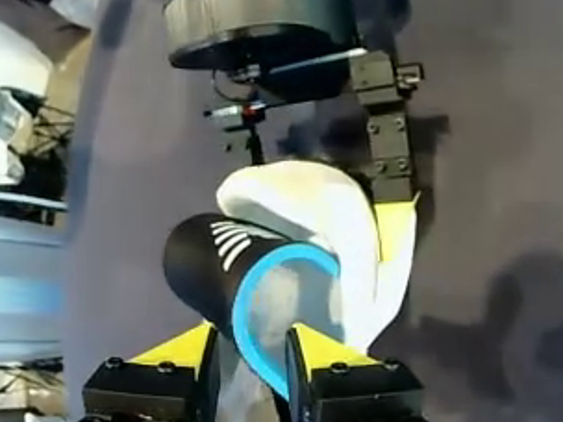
The distance between the lens and the spot at 130,310 is 39.5 cm.
The spot at 473,204 lies at roughly 22.0 cm from the camera.
Measured point to point, the spot at 176,173 and the spot at 6,319 are 59.5 cm apart.
A string stretched from the spot at 473,204 to the spot at 130,310 would measure 35.0 cm.
The camera sees the spot at 387,174 at a depth of 19.3 cm.
Looking through the camera, the spot at 480,245 is about 21.5 cm away.
Depth-wise, the spot at 176,173 exceeds the spot at 406,337 by 14.6 cm.
